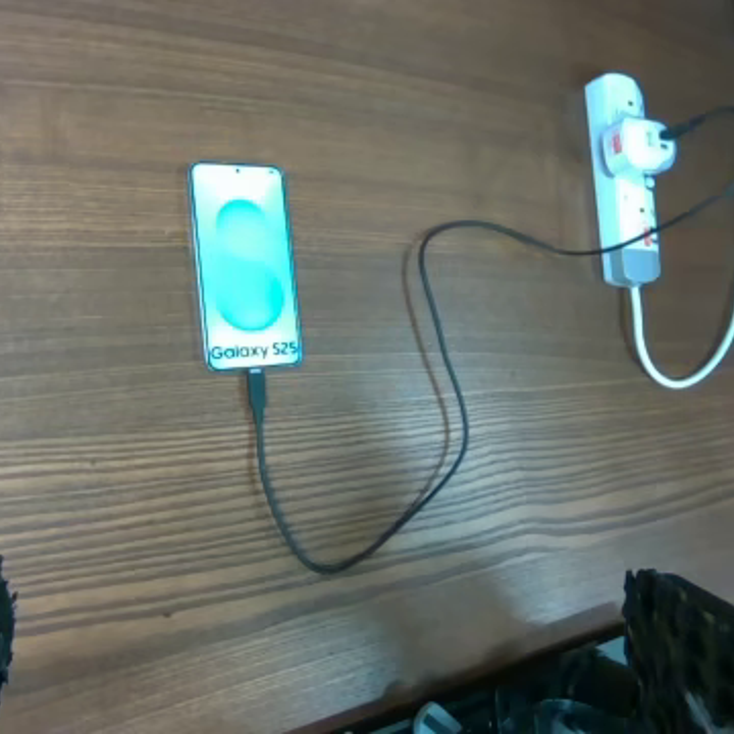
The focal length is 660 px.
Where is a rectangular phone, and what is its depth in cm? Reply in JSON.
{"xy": [237, 192], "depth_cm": 46.8}
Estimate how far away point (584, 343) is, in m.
0.623
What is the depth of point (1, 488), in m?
0.390
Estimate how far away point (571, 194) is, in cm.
63.4
